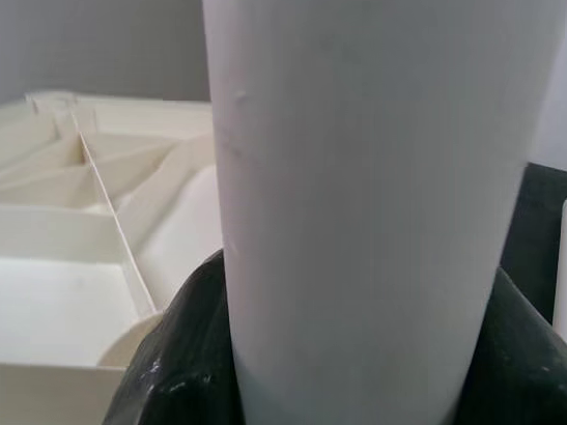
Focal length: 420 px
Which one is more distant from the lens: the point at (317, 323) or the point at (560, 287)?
the point at (560, 287)
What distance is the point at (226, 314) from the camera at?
6.4 centimetres
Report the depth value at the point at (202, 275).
7.1 centimetres
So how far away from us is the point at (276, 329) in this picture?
5.6 centimetres
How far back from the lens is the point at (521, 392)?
5.4 centimetres
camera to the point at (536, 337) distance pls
5.7 centimetres
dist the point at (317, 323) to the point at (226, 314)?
1.6 centimetres
